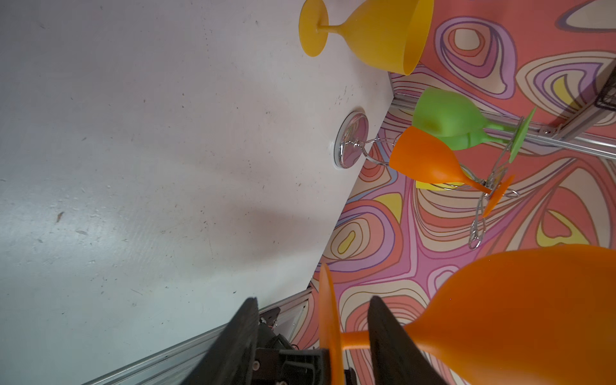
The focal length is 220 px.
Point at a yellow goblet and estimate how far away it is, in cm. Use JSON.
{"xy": [383, 31], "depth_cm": 25.4}
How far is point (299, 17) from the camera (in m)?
0.320
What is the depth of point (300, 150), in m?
0.443
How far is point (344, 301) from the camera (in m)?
0.759
